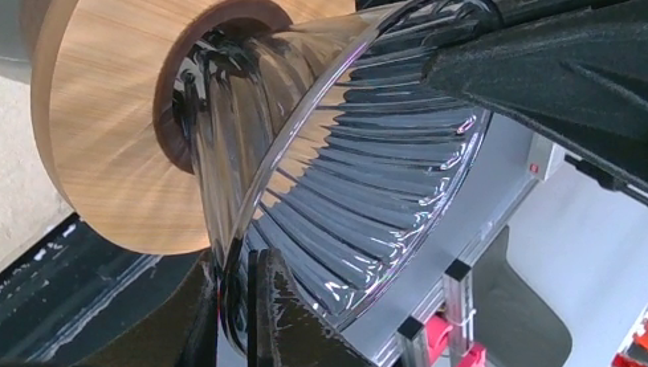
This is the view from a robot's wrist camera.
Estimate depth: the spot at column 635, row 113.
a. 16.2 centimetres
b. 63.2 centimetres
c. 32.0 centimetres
a.

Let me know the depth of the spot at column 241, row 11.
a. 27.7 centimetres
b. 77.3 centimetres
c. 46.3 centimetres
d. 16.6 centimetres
d.

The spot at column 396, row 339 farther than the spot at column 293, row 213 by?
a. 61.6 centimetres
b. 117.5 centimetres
a.

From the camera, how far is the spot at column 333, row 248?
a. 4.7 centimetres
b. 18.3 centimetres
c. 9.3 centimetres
b.

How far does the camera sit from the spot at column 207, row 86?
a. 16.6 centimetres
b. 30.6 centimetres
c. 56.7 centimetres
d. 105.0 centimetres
a.

